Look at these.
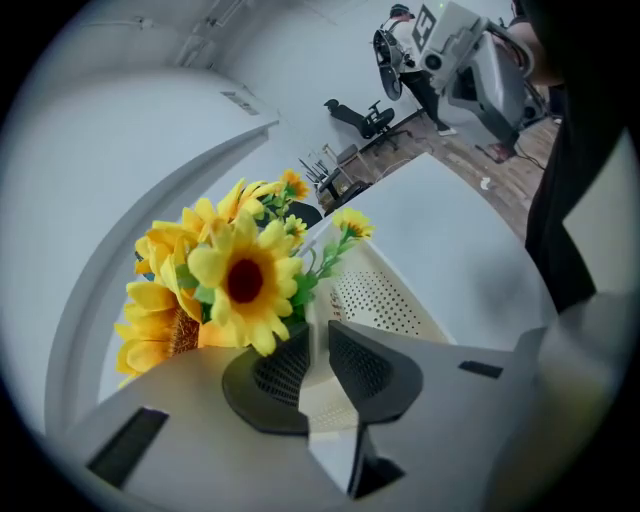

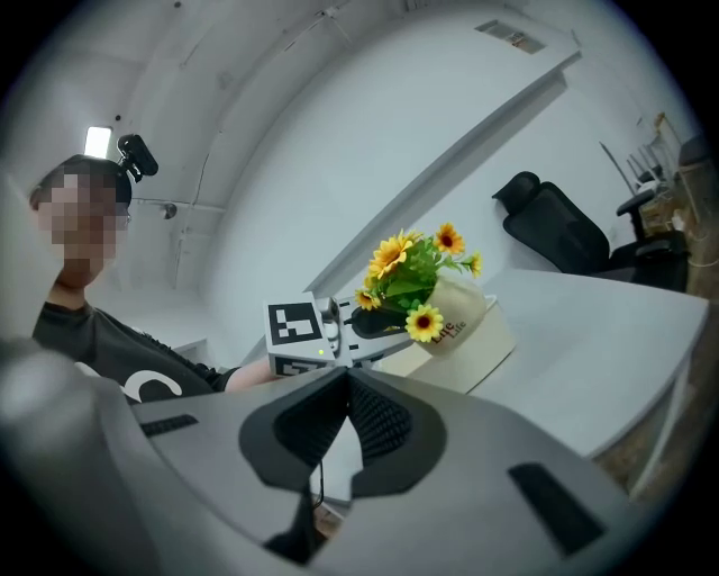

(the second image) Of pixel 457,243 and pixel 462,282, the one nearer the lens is pixel 457,243.
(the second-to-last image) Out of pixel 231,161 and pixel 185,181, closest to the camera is pixel 185,181.
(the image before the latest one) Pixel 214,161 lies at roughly 0.92 m from the camera.
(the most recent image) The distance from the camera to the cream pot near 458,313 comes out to 0.19 m.
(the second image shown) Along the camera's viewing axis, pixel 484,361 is 0.32 m out.
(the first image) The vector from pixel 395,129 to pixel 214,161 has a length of 2.86 m.
